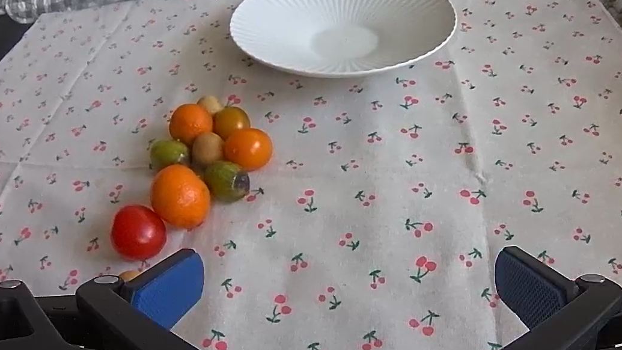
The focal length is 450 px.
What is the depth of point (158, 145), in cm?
32.0
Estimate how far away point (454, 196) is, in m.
0.303
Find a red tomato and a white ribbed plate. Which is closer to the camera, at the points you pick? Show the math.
Red tomato: at (137, 234), depth ≈ 26.2 cm
White ribbed plate: at (338, 22), depth ≈ 46.9 cm
Compare the depths: 26.2 < 46.9
Closer to the camera: red tomato
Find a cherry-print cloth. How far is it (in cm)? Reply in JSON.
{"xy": [535, 136], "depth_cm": 34.1}
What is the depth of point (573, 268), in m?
0.253
